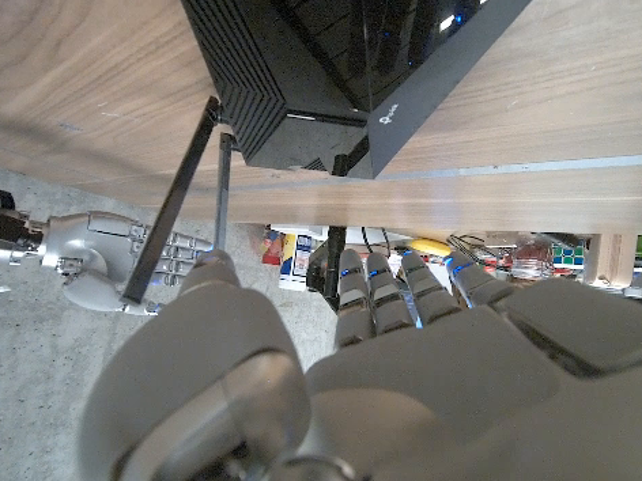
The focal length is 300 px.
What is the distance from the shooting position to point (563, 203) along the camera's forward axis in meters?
0.33

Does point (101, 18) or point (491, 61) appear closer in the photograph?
point (491, 61)

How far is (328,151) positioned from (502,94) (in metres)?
0.12

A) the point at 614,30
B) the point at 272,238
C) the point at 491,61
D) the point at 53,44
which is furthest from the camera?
the point at 272,238

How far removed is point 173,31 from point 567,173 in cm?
32.3

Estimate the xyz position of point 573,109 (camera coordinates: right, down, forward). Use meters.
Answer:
(0.159, -0.076, 0.184)

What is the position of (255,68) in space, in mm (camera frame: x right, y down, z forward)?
(-32, -78, 155)

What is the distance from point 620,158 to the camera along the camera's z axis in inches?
8.90

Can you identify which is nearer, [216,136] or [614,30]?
[614,30]

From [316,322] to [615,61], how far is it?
1569 millimetres

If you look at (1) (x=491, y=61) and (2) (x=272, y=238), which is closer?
(1) (x=491, y=61)

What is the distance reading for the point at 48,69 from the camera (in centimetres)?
25.2

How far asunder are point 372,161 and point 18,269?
86.0 centimetres

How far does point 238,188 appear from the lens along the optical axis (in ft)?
1.67

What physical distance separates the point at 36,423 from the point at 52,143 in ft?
2.21

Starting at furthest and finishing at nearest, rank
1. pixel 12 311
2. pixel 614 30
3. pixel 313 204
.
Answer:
pixel 12 311 > pixel 313 204 > pixel 614 30

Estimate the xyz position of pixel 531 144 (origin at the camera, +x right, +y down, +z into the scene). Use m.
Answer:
(0.165, -0.069, 0.230)

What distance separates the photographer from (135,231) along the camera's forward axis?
441mm

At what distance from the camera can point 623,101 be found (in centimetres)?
17.0

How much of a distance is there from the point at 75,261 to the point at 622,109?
1.831 feet

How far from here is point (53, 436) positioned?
76.3 cm

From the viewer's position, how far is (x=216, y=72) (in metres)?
0.17

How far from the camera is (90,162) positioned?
0.51 metres
